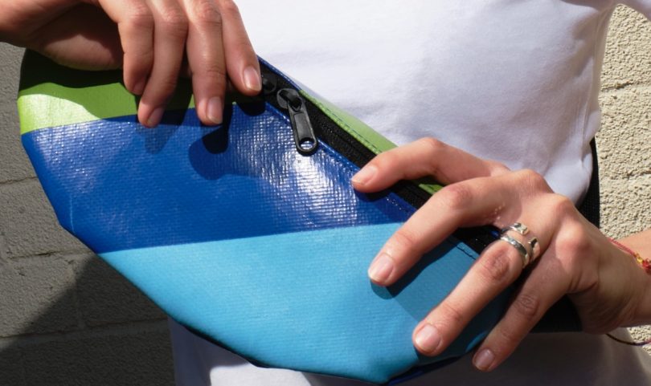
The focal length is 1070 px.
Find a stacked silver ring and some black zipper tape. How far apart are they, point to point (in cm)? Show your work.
Stacked silver ring: pixel (520, 244), depth: about 47.6 cm
Black zipper tape: pixel (363, 155), depth: about 50.3 cm
Gap in the image plane: about 8.0 cm
Depth gap = 50.3 - 47.6 = 2.7 cm
Straight-line distance = sqrt(gap in the image plane^2 + depth gap^2) = sqrt(8.0^2 + 2.7^2) = 8.4 cm
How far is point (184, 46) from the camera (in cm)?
49.9
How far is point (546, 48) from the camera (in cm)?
54.8
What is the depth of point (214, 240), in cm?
51.6
